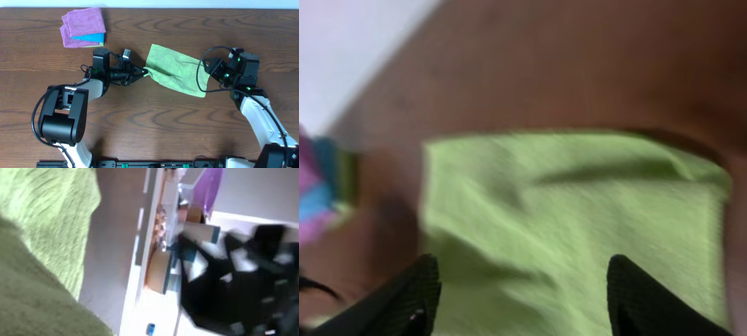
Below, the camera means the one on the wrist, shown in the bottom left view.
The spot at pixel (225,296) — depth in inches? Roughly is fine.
Its depth is about 13 inches.
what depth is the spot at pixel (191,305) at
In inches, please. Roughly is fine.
14 inches or so.
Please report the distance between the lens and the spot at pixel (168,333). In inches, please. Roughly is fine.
148 inches, roughly.
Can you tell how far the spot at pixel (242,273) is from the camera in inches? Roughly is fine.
It's roughly 13 inches from the lens.
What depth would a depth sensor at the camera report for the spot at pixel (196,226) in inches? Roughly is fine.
Maybe 73 inches.
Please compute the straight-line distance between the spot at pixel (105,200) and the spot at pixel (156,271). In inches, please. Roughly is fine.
~32 inches
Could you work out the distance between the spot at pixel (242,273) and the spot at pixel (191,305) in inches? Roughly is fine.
2 inches
